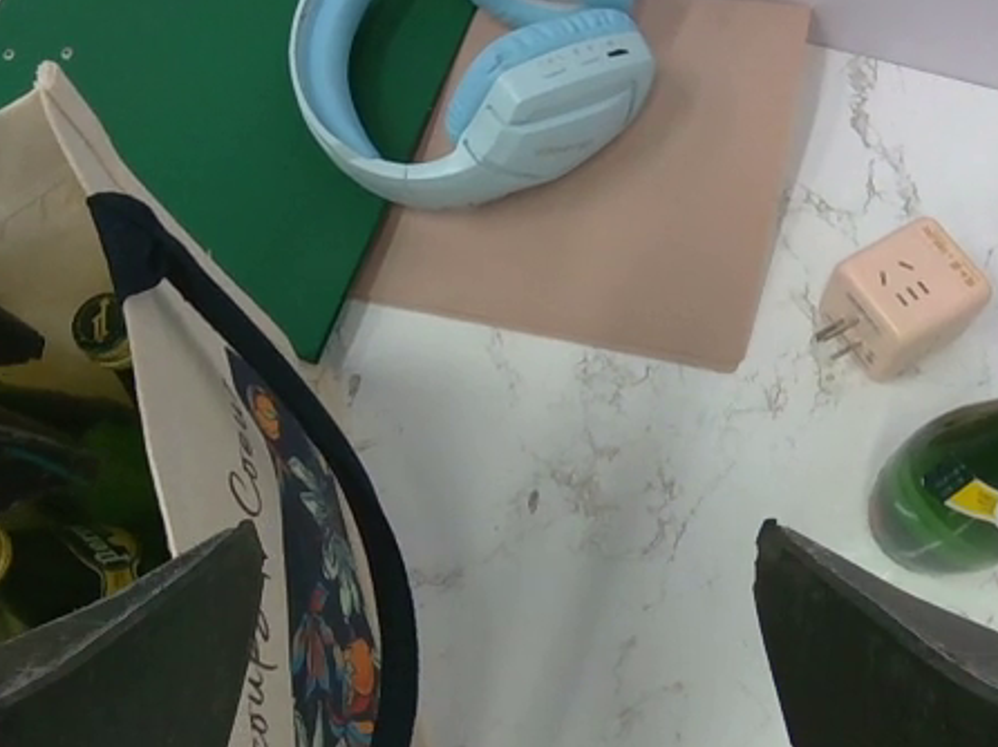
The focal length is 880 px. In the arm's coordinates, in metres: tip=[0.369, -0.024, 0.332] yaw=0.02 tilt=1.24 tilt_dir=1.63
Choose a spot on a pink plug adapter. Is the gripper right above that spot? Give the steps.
Pink plug adapter: at (907, 294)
Spot straight below the gripper: (577, 698)
Gap right in the image ≈ 0.172 m
Gap up in the image ≈ 0.186 m
Image right, in the arm's axes = (cos(yaw), sin(yaw)) = (cos(0.02), sin(0.02)) = (1.000, 0.020)
Image up, in the arm's axes = (-sin(yaw), cos(yaw)) = (-0.020, 1.000)
Move = gap right · image right + gap up · image up = 0.172 · (1.000, 0.020) + 0.186 · (-0.020, 1.000) = (0.168, 0.189) m
Goal = tip + move = (0.369, -0.024) + (0.168, 0.189) = (0.537, 0.165) m
Distance to move = √(0.168² + 0.189²) = 0.253 m
Lined up (within 0.02 m)? 0.253 ≥ 0.02, so no
